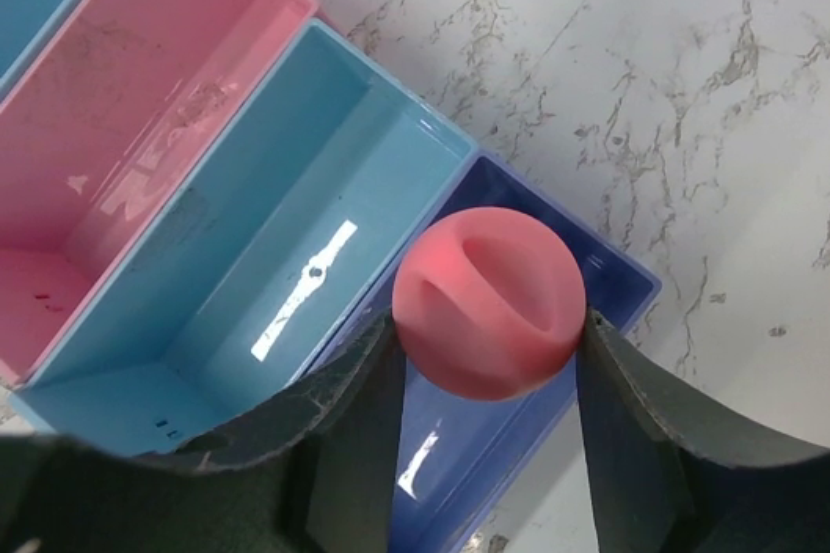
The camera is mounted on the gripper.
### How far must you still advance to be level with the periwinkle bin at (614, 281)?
5.3 cm.

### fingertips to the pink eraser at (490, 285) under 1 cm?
No.

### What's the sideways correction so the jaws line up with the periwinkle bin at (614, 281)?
Right 4.4 cm.

